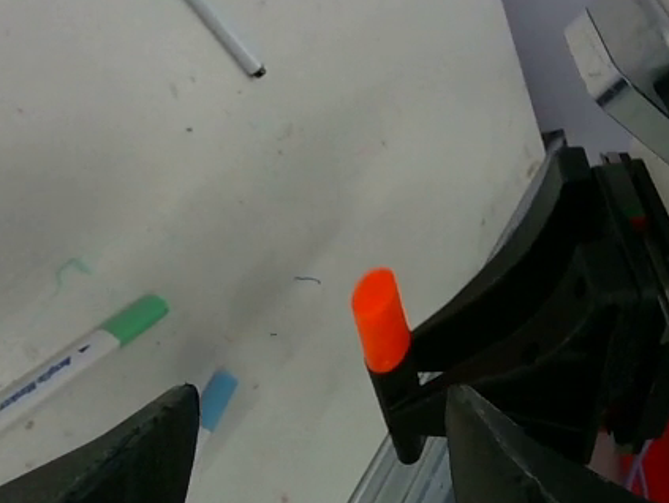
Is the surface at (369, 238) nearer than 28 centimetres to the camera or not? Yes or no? no
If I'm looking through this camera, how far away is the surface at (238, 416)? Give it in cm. 33.1 centimetres
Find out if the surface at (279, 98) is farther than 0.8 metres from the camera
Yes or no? no
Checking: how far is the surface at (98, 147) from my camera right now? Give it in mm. 284 millimetres
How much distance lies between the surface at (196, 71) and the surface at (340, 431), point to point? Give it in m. 0.233 metres
